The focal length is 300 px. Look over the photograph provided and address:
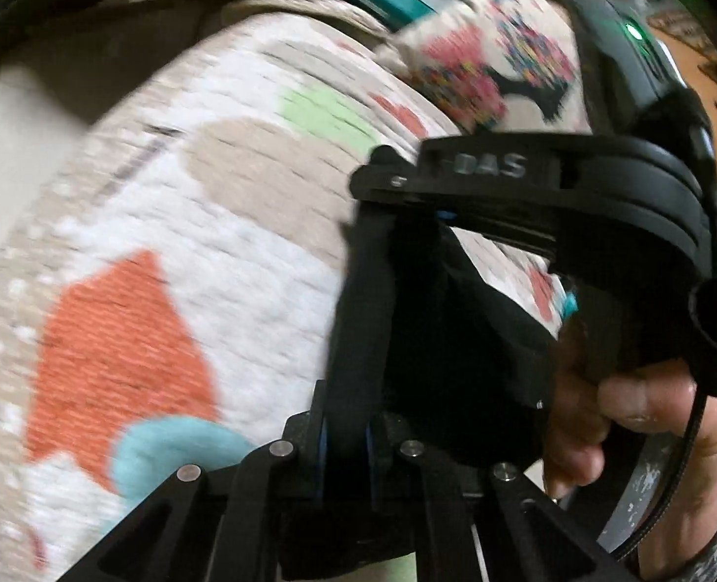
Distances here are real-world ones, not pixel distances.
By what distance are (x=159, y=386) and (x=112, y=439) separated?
0.105 ft

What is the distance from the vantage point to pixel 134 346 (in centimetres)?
9.6

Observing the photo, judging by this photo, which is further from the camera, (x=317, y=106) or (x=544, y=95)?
(x=544, y=95)

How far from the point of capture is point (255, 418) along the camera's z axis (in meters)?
0.119

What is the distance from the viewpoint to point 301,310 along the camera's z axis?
0.495 ft

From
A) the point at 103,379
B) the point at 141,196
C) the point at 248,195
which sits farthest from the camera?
the point at 248,195

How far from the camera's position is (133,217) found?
112mm

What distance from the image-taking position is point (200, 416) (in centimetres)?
10.4

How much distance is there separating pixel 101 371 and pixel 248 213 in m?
0.105

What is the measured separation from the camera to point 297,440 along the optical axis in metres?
0.080

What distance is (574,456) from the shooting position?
79 millimetres

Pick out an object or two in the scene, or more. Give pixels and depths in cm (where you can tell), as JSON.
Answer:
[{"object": "quilted bedspread", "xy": [151, 274], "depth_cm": 11.0}, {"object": "black pants", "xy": [446, 333]}]

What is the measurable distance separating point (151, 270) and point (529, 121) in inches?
18.79

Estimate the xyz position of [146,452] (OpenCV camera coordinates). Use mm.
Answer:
(-83, 62, 84)

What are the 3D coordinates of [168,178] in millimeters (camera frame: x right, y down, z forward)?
(-97, -61, 127)

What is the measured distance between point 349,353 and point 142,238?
4.37 inches

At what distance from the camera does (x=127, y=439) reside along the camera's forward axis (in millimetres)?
81

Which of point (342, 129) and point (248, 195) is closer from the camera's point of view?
point (248, 195)
